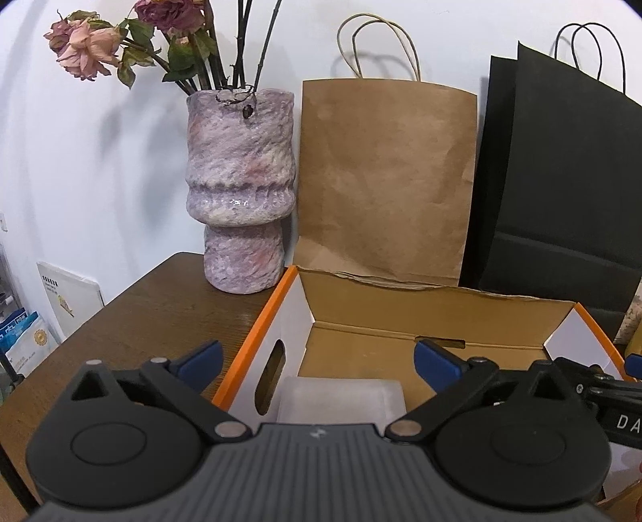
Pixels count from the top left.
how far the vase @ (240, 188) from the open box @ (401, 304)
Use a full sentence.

Going straight from the vase @ (240, 188) to the open box @ (401, 304) covers 20.1 centimeters.

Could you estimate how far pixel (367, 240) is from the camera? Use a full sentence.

The range from the camera to pixel (367, 240) is 33.8 centimeters.

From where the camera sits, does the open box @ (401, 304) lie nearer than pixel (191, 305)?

Yes

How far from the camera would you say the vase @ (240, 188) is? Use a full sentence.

Looking through the camera, the vase @ (240, 188) is about 29.3 centimeters away.

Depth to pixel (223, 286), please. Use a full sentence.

Looking through the camera, pixel (223, 286) is about 36.1 centimeters away.

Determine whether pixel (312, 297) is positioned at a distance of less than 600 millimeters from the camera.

Yes

